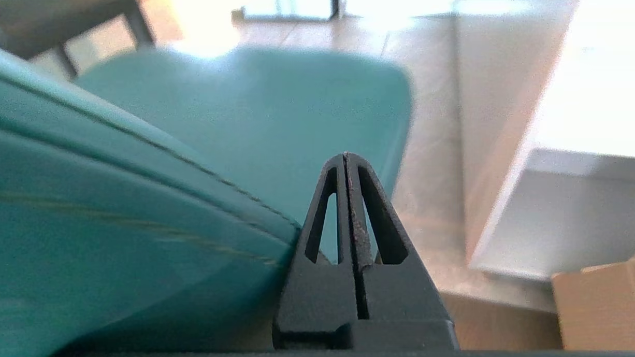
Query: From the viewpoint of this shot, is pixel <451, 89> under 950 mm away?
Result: no
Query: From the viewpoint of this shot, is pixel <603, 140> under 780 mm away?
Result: yes
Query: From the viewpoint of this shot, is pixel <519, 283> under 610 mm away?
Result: no
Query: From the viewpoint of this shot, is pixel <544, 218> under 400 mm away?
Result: no
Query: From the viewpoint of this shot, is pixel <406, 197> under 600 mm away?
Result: no
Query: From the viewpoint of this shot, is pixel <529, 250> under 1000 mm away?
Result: yes
